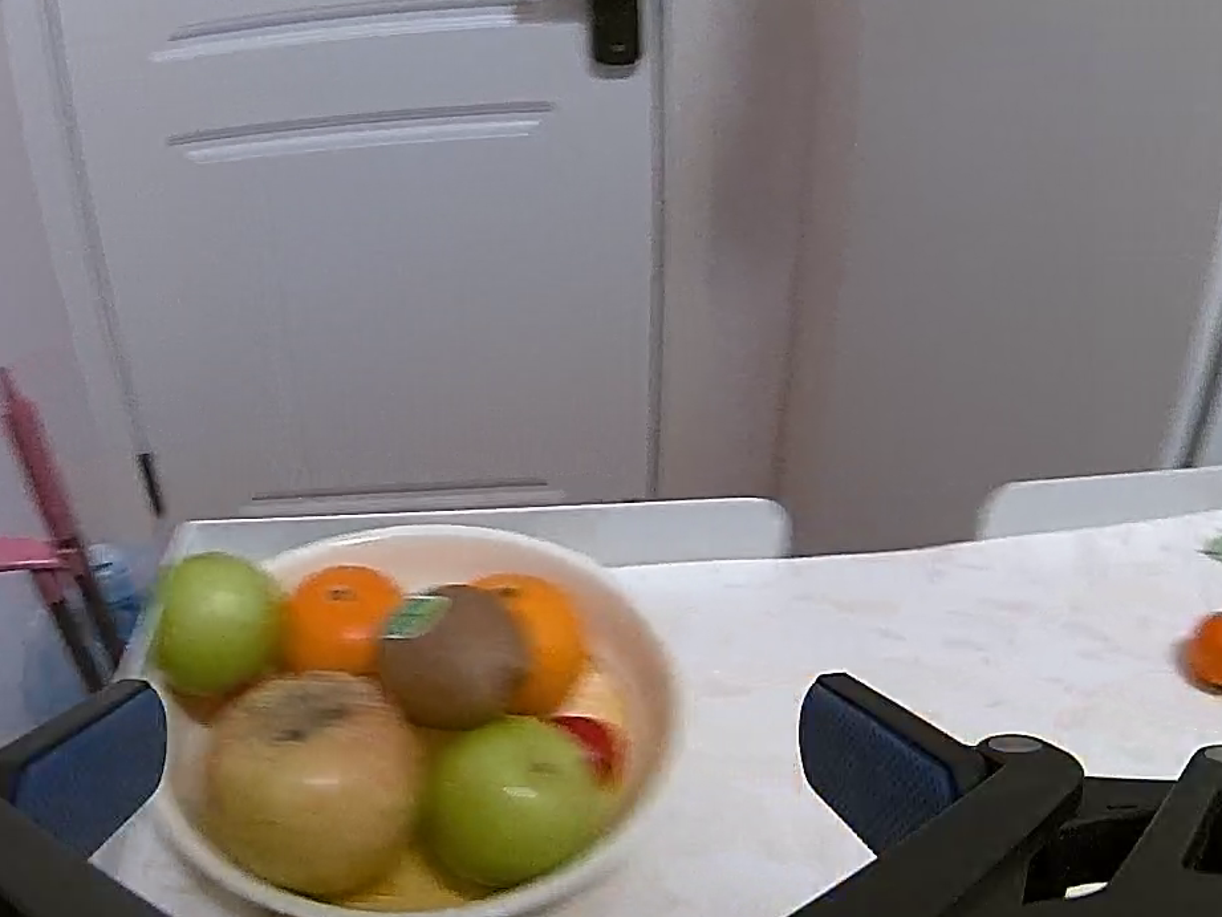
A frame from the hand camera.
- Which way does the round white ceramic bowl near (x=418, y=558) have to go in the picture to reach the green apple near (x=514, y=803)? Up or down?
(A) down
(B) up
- A
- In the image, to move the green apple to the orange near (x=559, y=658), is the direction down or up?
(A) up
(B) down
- A
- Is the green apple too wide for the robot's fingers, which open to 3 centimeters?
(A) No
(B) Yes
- B
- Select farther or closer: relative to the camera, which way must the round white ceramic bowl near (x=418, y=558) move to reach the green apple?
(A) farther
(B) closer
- B
